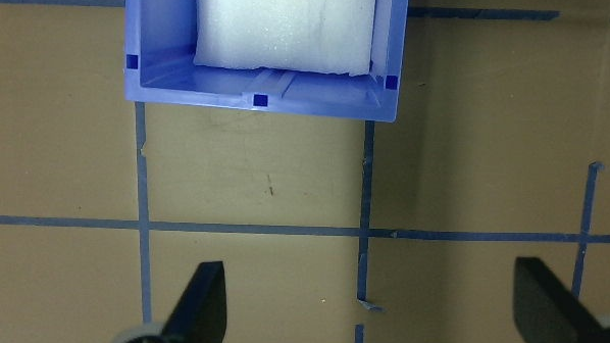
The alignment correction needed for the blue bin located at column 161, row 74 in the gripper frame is 150 mm left and 54 mm up.
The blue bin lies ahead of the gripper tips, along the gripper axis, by 230 mm.
